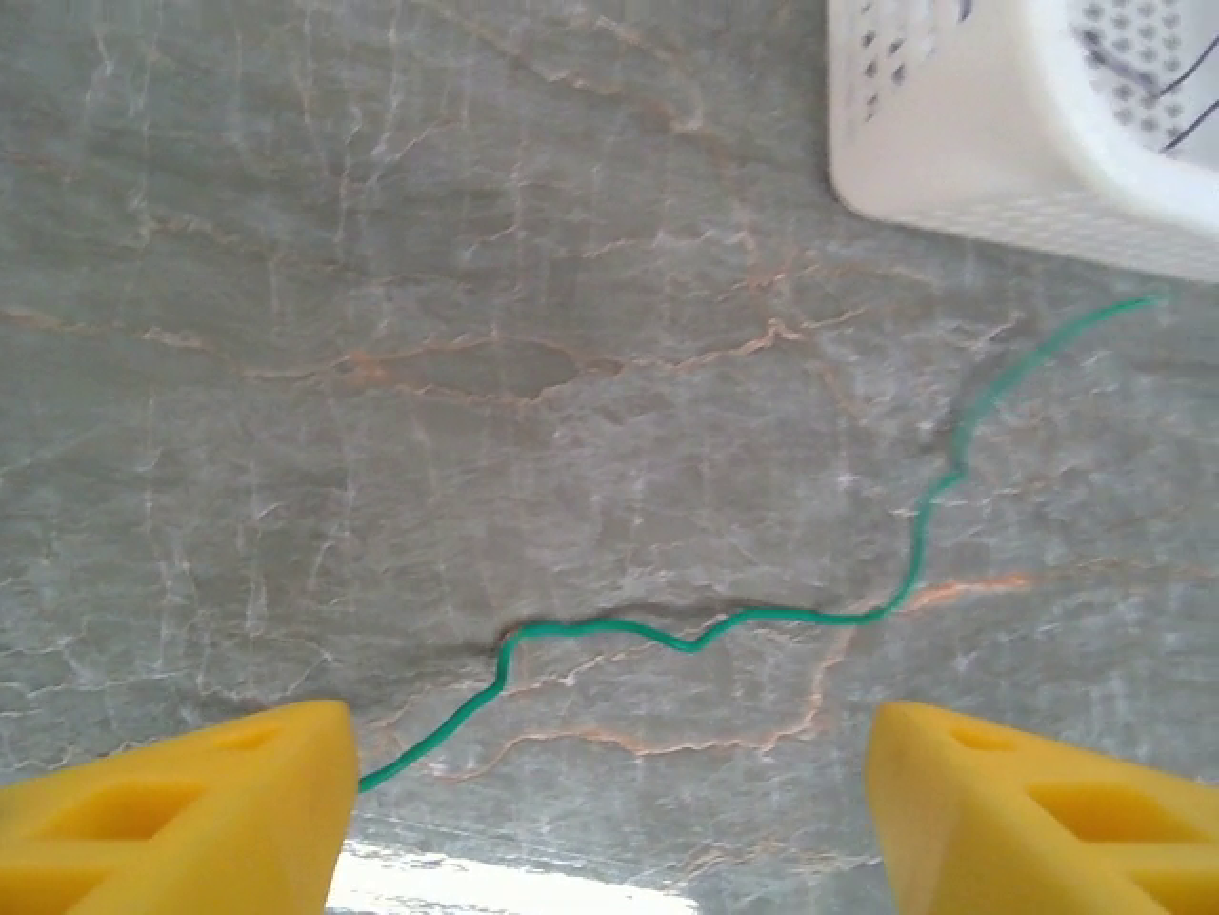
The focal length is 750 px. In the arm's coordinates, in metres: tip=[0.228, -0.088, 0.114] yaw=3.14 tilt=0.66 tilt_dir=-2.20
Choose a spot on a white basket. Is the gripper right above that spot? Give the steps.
White basket: at (993, 119)
Going straight down, the gripper lands at: (442, 625)
Gap right in the picture ~ 0.100 m
Gap up in the picture ~ 0.110 m
Picture right, in the arm's axes = (cos(yaw), sin(yaw)) = (cos(3.14), sin(3.14)) = (-1.000, 0.002)
Picture up, in the arm's axes = (-sin(yaw), cos(yaw)) = (-0.002, -1.000)
Move = gap right * picture right + gap up * picture up = 0.100 * (-1.000, 0.002) + 0.110 * (-0.002, -1.000) = (-0.100, -0.110) m
New position = tip + move = (0.228, -0.088) + (-0.100, -0.110) = (0.128, -0.198) m
Length of the move = sqrt((-0.100)**2 + (-0.110)**2) = 0.149 m
Lined up (within 0.02 m)? 0.149 >= 0.02, so no
